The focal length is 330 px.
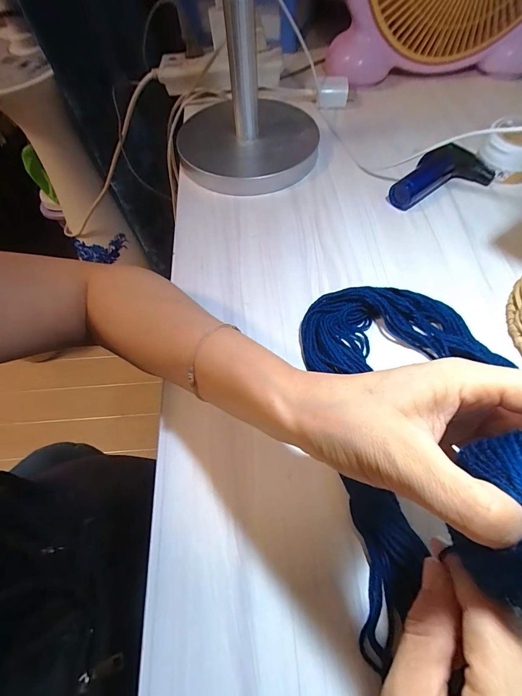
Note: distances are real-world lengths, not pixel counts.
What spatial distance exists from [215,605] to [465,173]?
0.48 m

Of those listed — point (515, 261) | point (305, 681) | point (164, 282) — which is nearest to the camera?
point (305, 681)

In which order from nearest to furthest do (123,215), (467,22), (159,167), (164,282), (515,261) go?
(164,282) < (515,261) < (467,22) < (159,167) < (123,215)

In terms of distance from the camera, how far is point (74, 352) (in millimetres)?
1207

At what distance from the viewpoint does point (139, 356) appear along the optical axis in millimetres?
238

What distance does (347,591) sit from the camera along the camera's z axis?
0.20 m

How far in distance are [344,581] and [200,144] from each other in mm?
470

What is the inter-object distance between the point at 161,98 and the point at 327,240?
0.40 m

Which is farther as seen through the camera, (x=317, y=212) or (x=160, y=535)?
(x=317, y=212)

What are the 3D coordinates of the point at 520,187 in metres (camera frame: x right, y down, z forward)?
(0.301, -0.186, 0.378)

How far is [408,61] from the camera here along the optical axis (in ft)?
1.60

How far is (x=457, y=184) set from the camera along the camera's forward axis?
1.254ft

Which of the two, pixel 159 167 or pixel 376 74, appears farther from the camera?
pixel 159 167

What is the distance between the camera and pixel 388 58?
0.48m

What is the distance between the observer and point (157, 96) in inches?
20.47

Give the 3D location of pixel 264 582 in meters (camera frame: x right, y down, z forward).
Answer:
(0.002, 0.145, 0.202)

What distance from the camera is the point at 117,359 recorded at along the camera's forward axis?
1198 millimetres

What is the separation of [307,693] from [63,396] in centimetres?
121.2

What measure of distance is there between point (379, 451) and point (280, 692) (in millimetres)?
160

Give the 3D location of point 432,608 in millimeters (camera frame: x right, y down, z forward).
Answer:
(71, 108, 135)

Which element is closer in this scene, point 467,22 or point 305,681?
point 305,681

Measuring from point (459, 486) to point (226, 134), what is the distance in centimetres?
43.7

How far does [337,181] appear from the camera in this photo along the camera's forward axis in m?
0.39
